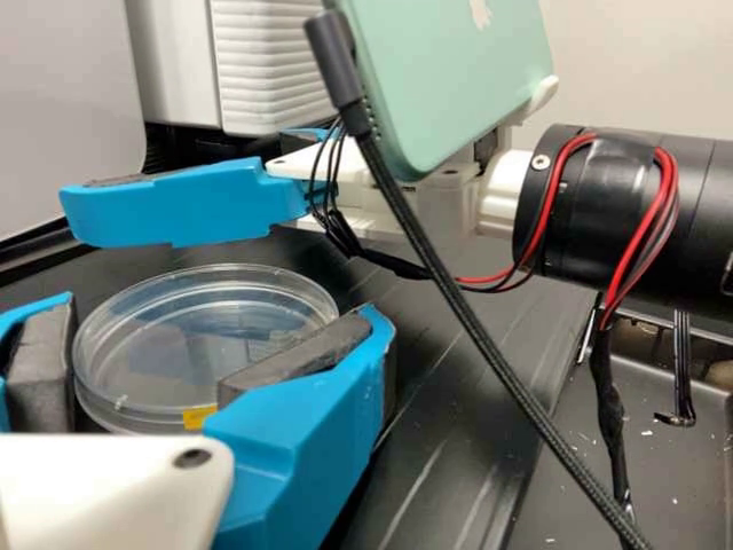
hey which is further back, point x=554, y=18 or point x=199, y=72 Point x=554, y=18
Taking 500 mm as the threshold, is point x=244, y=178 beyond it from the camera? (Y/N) N
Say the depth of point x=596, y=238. 159 mm
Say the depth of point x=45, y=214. 297 mm
